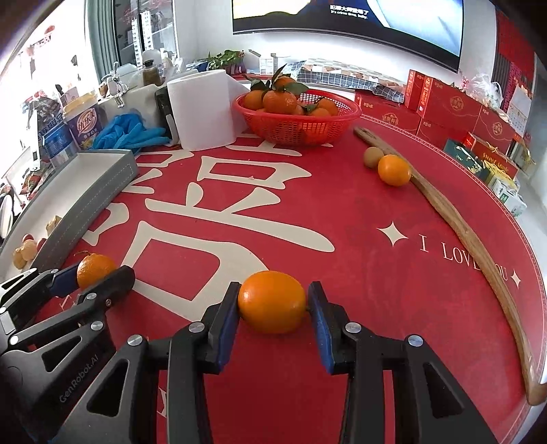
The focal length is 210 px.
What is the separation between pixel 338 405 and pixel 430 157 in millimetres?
354

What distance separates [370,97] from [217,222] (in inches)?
54.99

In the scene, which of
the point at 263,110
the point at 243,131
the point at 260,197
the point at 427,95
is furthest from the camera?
the point at 427,95

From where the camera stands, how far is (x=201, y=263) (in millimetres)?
143

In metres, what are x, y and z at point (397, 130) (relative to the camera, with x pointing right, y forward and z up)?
(0.230, 0.315, 0.195)

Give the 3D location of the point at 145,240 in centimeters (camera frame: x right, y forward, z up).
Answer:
(-11.1, 15.6, -0.6)

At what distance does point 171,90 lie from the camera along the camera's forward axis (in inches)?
7.24

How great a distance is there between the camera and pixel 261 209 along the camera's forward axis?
17.5 centimetres

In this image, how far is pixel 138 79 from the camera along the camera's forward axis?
0.209 meters

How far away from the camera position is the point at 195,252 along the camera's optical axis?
149 millimetres

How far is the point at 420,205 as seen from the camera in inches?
7.14

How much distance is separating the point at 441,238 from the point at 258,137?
0.250 meters

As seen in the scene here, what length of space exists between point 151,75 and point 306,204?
0.301 metres

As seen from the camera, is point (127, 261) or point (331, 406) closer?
point (331, 406)

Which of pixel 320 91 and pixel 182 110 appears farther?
pixel 320 91

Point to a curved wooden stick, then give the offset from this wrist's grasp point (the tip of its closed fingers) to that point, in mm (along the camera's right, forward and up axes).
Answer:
[444, 204], offset (180, 42, 68)

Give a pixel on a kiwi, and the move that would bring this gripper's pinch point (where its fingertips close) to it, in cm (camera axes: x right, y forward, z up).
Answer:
[373, 156], offset (10.7, 7.5, 12.2)

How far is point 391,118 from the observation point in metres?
1.001

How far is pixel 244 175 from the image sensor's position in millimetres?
207

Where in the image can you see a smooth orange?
(271, 301)
